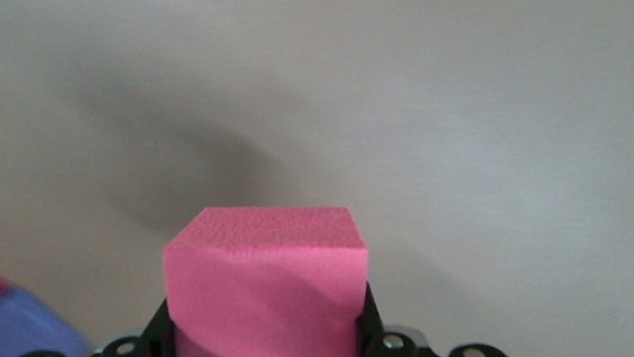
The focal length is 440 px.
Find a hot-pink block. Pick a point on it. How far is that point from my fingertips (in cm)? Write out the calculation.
Where the fingertips would meet: pixel (271, 298), depth ≈ 16.4 cm
Hot-pink block: pixel (266, 281), depth ≈ 12.5 cm
Forward = object depth - fingertip depth = 12.5 - 16.4 = -3.9 cm
Right of the fingertips ≈ 0.1 cm
Down from the fingertips ≈ -1.9 cm
Total distance = √(forward² + right² + down²) = √((-3.9)² + 0.1² + (-1.9)²) = 4.3 cm
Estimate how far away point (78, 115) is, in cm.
28.6
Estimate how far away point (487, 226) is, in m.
0.277
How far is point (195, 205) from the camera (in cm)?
28.4
